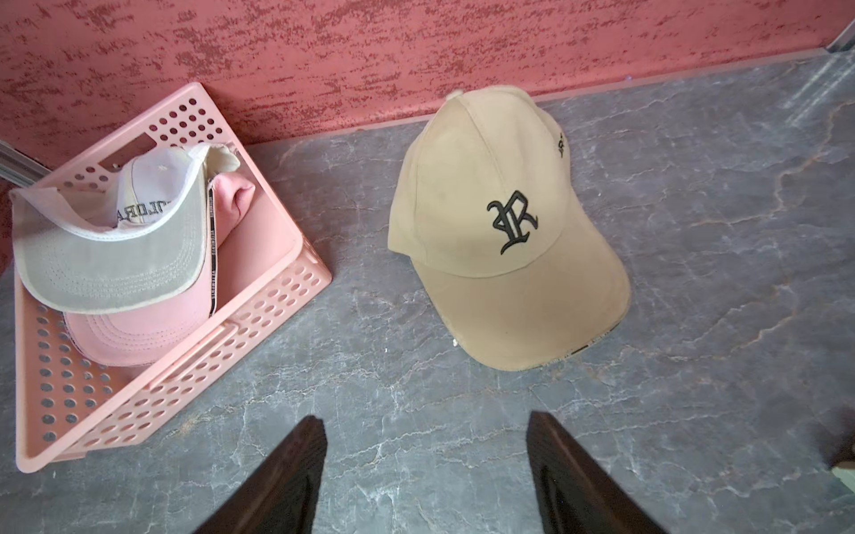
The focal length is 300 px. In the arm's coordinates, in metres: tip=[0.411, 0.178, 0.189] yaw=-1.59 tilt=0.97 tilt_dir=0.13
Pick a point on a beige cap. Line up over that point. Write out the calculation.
Beige cap: at (521, 271)
Spot straight below the gripper: (468, 433)
Offset right in the image ~ 0.056 m
Offset up in the image ~ 0.117 m
Image right, in the arm's axes = (cos(yaw), sin(yaw)) = (cos(-1.59), sin(-1.59)) = (-0.019, -1.000)
Image up, in the arm's axes = (-sin(yaw), cos(yaw)) = (1.000, -0.019)
Move = offset right * image right + offset up * image up = 0.056 * (-0.019, -1.000) + 0.117 * (1.000, -0.019) = (0.116, -0.058) m
Target = tip + move = (0.411, 0.178) + (0.116, -0.058) = (0.527, 0.120) m
Distance to move = sqrt(0.116**2 + (-0.058)**2) = 0.130 m
Lined up to begin with (within 0.02 m)? 0.130 >= 0.02, so no
